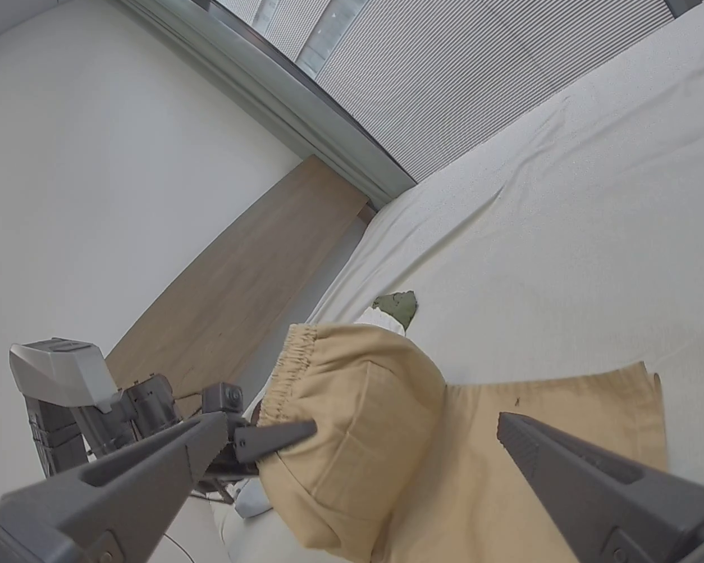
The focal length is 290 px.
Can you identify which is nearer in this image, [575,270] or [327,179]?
[575,270]

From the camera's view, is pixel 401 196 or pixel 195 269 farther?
pixel 401 196

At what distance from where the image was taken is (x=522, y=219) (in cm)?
47.2

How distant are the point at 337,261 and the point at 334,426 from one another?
119.5 centimetres

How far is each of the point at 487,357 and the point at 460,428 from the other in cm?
10.8

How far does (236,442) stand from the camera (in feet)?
0.700

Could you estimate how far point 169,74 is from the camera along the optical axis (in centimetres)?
120.2

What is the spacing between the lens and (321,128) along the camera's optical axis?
1275mm

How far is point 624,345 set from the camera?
0.676 feet

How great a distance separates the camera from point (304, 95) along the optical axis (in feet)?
3.942

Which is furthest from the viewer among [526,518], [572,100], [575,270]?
[572,100]

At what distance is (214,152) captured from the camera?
1255 millimetres

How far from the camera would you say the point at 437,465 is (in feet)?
0.869

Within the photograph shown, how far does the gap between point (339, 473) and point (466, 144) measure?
4.338ft

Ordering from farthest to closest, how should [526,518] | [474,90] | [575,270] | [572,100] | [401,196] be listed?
1. [401,196]
2. [474,90]
3. [572,100]
4. [575,270]
5. [526,518]

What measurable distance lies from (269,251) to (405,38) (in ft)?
3.432

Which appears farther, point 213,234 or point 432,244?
point 213,234

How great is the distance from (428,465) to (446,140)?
128.6 cm

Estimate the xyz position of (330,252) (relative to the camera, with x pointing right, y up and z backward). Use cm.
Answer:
(-10.1, 13.4, -136.0)

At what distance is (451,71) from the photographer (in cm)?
97.3

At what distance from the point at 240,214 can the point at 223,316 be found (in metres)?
0.482

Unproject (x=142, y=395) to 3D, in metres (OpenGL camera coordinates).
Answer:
(-0.209, -0.114, -0.244)

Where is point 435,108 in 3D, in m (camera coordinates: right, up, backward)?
(0.360, 0.745, -1.115)
